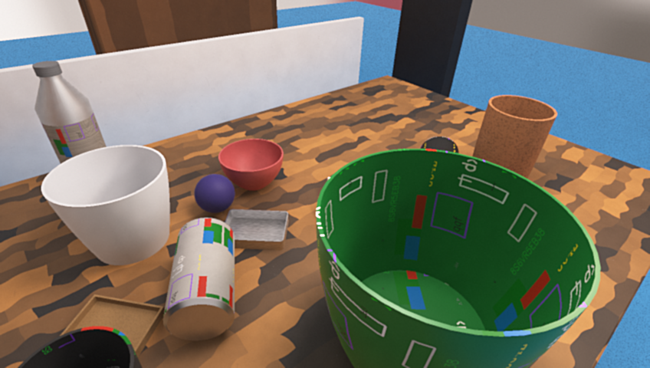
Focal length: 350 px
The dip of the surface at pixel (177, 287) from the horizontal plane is 33 degrees.
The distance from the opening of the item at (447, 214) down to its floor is 157 millimeters.
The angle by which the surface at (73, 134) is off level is 90 degrees.
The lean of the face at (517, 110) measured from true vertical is 0 degrees.
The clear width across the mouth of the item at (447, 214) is 206 millimeters.
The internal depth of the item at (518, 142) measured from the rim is 129 millimeters.
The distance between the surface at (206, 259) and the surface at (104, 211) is 119 millimeters.
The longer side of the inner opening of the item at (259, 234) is 81 millimeters.
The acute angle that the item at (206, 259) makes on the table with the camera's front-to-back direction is 13 degrees.
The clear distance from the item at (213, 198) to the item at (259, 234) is 7 millimeters.
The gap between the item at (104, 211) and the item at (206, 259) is 32 millimeters.
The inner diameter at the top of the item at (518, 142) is 89 millimeters.
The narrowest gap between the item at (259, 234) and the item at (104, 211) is 68 millimeters.
